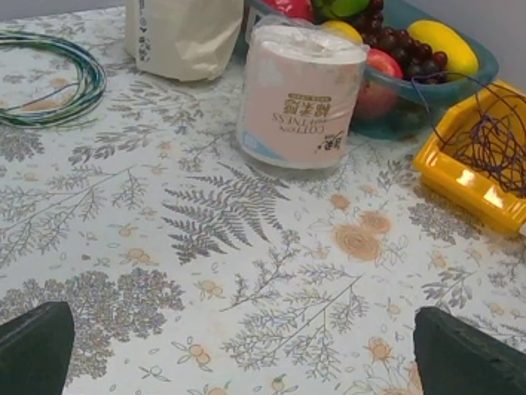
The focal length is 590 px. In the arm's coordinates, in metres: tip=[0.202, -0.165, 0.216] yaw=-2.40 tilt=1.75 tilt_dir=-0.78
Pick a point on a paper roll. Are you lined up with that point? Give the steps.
Paper roll: pixel (303, 70)
Spot straight below the gripper: below the picture
Offset right in the picture ≈ 0.066 m
Offset up in the picture ≈ 0.374 m
Picture right, in the arm's axes = (cos(yaw), sin(yaw)) = (cos(-2.40), sin(-2.40)) = (-0.737, -0.675)
Picture up, in the arm's axes = (-sin(yaw), cos(yaw)) = (0.675, -0.737)
Move = offset right × picture right + offset up × picture up = 0.066 × (-0.737, -0.675) + 0.374 × (0.675, -0.737) = (0.204, -0.320) m
Target = tip + move = (0.202, -0.165) + (0.204, -0.320) = (0.406, -0.485) m
Distance to move = √(0.204² + (-0.320)²) = 0.379 m
Lined up (within 0.02 m)? 0.379 ≥ 0.02, so no
